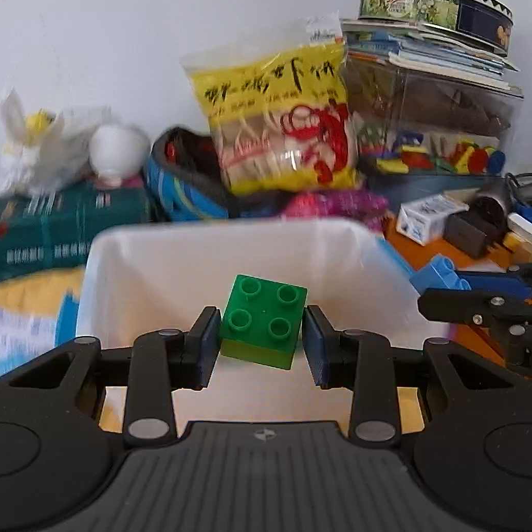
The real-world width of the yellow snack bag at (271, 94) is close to 22.6 cm.
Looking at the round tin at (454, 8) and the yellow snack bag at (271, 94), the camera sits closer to the round tin.
